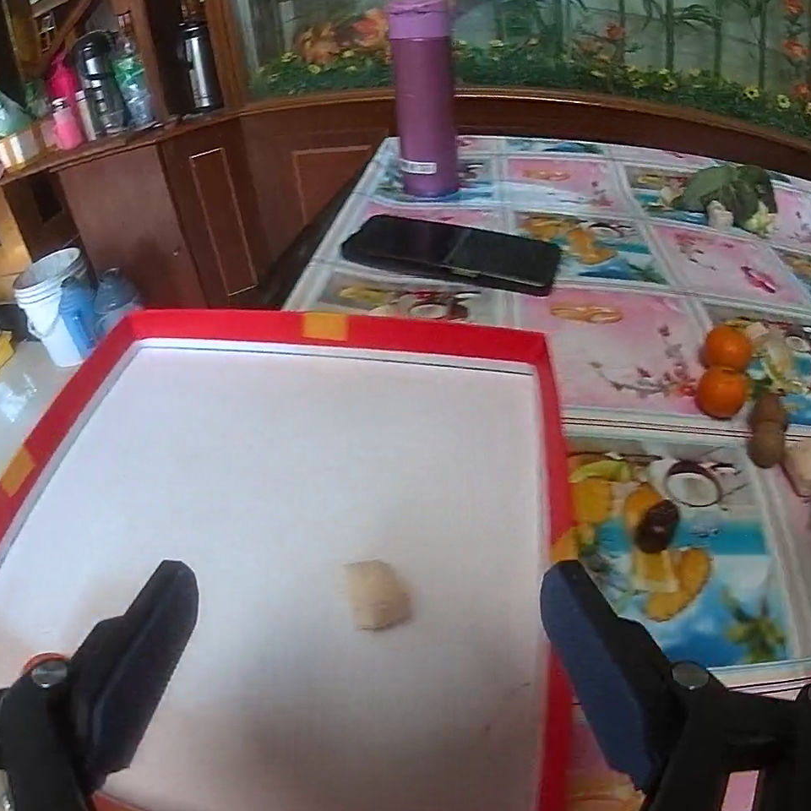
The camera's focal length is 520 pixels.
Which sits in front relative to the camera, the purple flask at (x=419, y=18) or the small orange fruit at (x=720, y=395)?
The small orange fruit.

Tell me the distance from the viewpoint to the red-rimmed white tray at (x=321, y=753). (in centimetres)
15.5 cm.

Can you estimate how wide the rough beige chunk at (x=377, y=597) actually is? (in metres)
0.022 m.

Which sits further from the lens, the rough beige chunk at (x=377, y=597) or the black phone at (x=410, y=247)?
The black phone.

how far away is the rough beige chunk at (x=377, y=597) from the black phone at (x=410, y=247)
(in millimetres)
296 mm.

